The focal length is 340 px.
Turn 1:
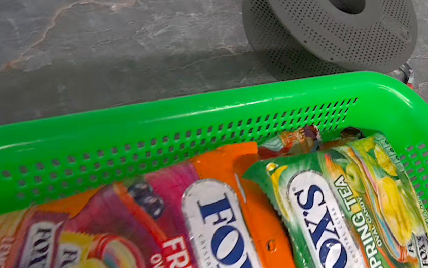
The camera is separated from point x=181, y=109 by 23 centimeters.
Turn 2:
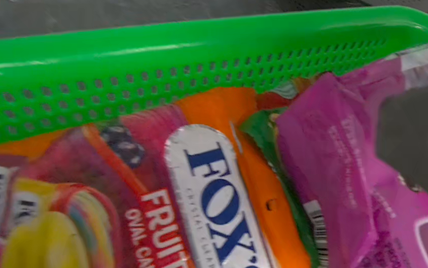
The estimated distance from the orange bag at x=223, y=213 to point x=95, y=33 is 10 centimeters.
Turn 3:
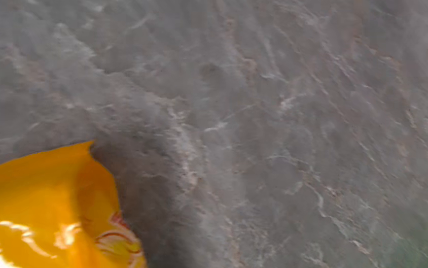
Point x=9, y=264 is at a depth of 13 centimeters.
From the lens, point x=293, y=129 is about 20 centimeters away.
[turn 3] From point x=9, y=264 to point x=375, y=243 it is 18 centimeters.
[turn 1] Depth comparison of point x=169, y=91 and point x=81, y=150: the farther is point x=169, y=91.
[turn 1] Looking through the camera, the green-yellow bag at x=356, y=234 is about 22 centimeters away.
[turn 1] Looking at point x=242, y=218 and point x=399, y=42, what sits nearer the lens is point x=242, y=218.
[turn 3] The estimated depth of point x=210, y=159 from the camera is 19 centimeters.
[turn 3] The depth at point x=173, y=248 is 19 centimeters.
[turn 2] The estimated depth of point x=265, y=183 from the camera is 18 centimeters.
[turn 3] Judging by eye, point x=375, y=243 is 20 centimeters from the camera.
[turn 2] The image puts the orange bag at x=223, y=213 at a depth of 18 centimeters.
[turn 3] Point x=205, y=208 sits 19 centimeters from the camera.
